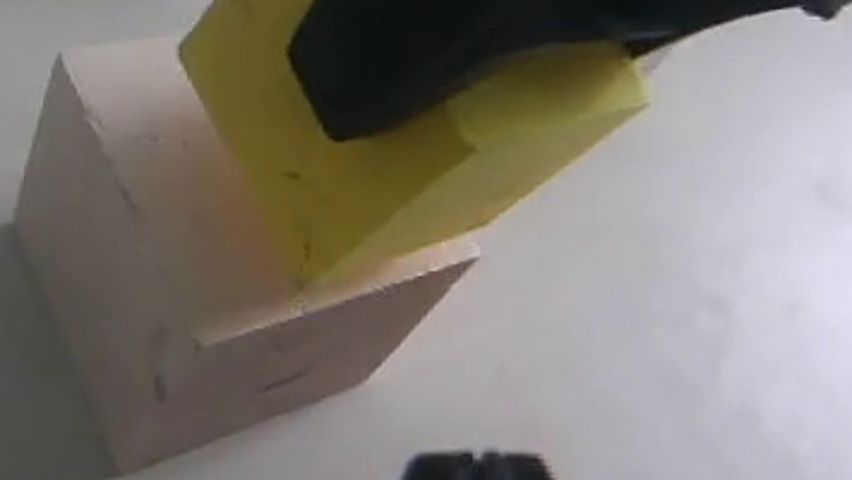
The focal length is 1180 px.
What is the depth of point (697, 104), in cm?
49.2
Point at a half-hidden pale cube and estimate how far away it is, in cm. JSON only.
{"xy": [195, 334], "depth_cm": 24.9}
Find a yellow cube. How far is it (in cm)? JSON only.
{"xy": [354, 202], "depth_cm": 22.7}
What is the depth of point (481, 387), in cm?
37.2
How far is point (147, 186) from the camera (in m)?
0.262
